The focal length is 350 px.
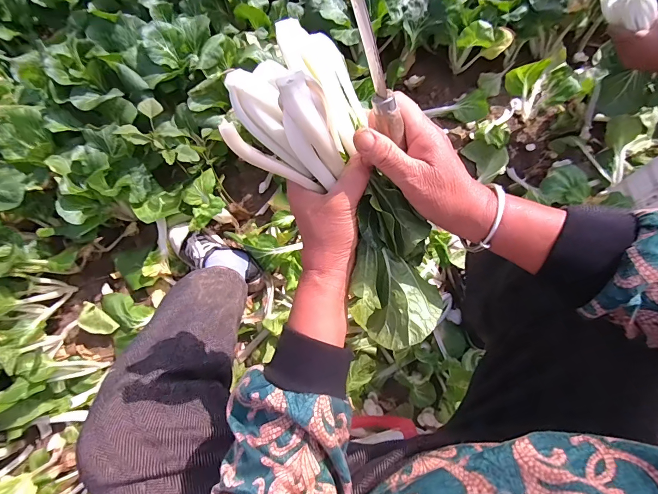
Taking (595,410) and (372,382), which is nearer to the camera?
(595,410)

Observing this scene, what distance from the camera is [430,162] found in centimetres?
26.1

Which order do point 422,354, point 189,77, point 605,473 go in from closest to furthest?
point 605,473, point 422,354, point 189,77

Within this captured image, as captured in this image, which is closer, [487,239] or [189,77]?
[487,239]

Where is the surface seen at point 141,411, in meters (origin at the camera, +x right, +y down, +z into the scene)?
(-0.216, 0.191, 0.420)

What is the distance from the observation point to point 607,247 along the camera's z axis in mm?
242

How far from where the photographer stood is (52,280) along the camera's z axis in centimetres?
78.7

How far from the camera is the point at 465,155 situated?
0.855 meters

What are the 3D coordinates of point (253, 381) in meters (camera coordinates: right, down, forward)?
(-0.063, 0.113, 0.300)

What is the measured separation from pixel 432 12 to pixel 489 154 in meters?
0.355

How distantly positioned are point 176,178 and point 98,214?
207 millimetres

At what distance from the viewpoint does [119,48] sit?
0.798 metres

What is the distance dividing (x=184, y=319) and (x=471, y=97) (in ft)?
2.598

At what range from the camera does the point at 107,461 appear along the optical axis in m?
0.390

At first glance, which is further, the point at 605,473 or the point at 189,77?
the point at 189,77

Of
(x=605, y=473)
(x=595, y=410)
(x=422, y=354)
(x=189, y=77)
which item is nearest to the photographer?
(x=605, y=473)

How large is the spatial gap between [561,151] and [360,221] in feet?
2.504

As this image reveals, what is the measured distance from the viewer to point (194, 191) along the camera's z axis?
0.753 metres

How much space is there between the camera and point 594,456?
223mm

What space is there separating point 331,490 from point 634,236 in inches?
11.82

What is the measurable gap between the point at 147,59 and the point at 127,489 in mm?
758

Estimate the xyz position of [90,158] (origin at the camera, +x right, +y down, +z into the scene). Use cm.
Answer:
(-46.7, -17.4, 70.2)

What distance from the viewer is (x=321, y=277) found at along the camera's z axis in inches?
11.85
